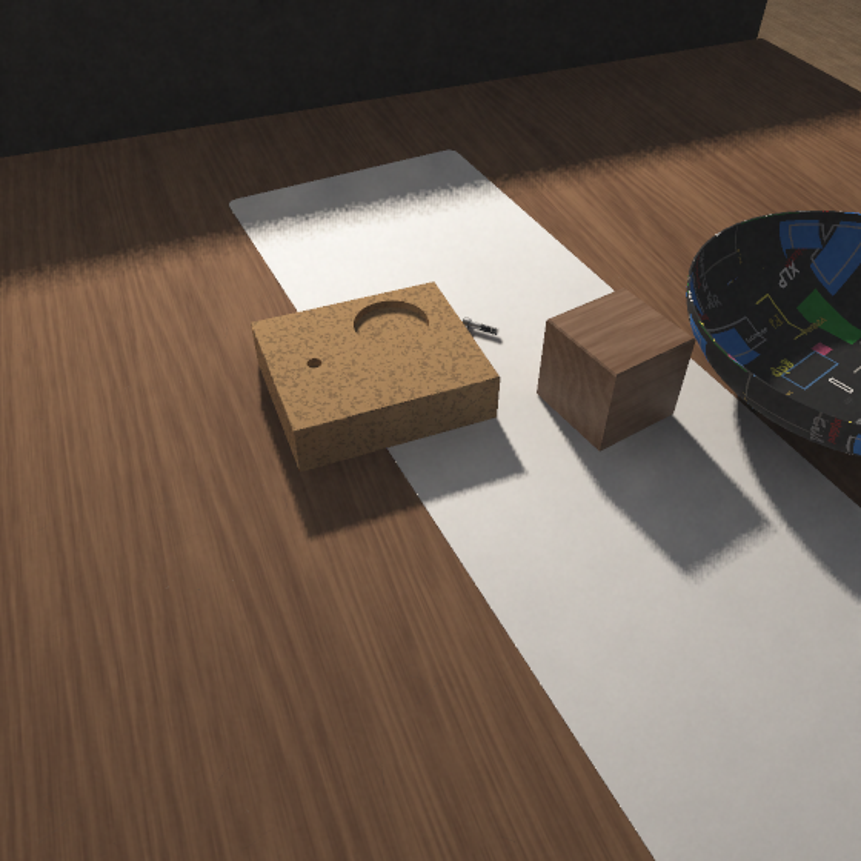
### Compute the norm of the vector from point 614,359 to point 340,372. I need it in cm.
16.0 cm

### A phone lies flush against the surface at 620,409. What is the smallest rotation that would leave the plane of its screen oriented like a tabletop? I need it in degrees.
90°

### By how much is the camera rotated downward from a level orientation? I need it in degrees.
45°

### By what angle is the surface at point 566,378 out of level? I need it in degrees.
90°

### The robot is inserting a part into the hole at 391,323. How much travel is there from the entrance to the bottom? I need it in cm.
0.6 cm

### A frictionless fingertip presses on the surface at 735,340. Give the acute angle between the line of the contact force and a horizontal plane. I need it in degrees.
59°

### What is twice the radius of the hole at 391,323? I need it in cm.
4.8 cm

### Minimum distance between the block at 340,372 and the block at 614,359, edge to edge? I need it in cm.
3.2 cm

